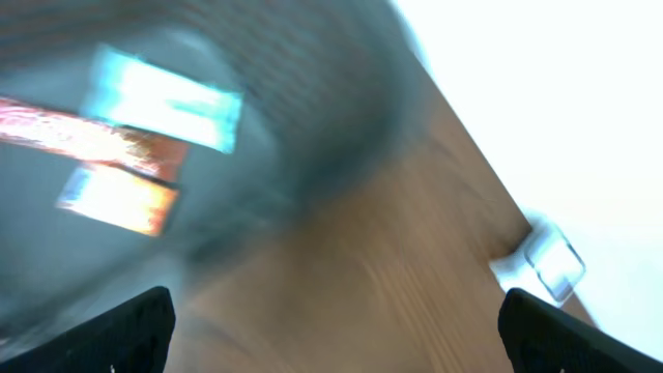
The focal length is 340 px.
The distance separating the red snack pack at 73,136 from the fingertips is 0.380 meters.
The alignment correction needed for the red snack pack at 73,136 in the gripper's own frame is 0.272 meters left and 0.033 meters down.
